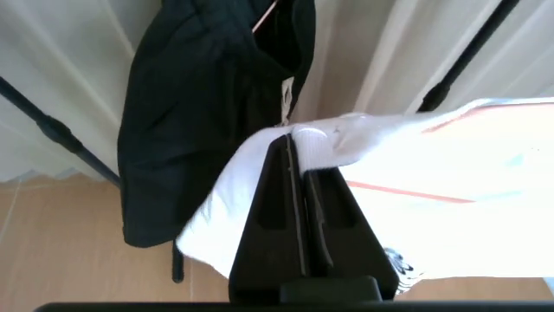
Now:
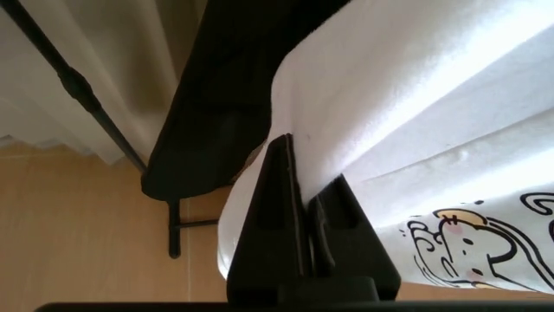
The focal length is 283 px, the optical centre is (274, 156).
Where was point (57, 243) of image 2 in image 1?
[71, 269]
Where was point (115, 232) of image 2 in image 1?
[123, 257]
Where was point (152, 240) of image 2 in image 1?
[157, 265]
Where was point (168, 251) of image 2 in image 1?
[171, 276]
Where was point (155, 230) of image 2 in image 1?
[160, 255]
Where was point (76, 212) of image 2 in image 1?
[89, 239]
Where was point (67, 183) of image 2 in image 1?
[83, 211]
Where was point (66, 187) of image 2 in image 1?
[81, 215]
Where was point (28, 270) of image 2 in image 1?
[44, 295]
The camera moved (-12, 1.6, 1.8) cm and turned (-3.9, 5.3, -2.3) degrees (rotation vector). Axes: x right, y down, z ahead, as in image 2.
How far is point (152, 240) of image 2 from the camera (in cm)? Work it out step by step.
Same point in image 1: (157, 265)
Lens distortion: small
Without the rotation = (157, 265) rotated by (3.9, -5.3, 2.3) degrees = (124, 242)
Parallax in x = 124 − 152 = -28 px
Pixels from centre = 124 − 274 = -150 px
Depth = (focal length × move right − pixels from centre × move ahead) / parallax = (283 × (-12) − (-150) × 1.8) / (-28) = (-3396 − (-270)) / (-28) = -3126 / (-28) = 111.6 cm
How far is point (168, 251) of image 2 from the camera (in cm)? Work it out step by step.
Same point in image 1: (171, 276)
Lens distortion: small
Without the rotation = (171, 276) rotated by (3.9, -5.3, 2.3) degrees = (139, 253)
Parallax in x = 139 − 168 = -29 px
Pixels from centre = 139 − 274 = -135 px
Depth = (focal length × move right − pixels from centre × move ahead) / parallax = (283 × (-12) − (-135) × 1.8) / (-29) = (-3396 − (-243)) / (-29) = -3153 / (-29) = 108.7 cm
